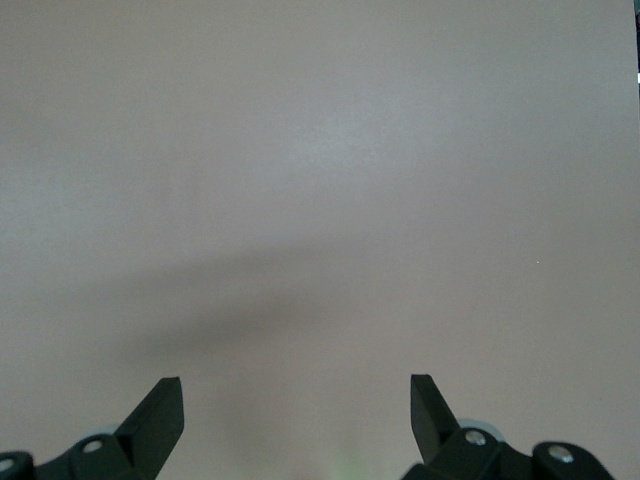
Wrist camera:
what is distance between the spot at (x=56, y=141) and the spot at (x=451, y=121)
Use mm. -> 615 mm
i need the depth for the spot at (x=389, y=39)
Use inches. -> 23 in
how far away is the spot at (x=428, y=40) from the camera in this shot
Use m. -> 0.59 m
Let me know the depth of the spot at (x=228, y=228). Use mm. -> 618 mm
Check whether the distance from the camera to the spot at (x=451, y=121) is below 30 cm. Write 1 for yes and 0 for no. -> 0
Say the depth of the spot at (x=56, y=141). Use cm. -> 59 cm
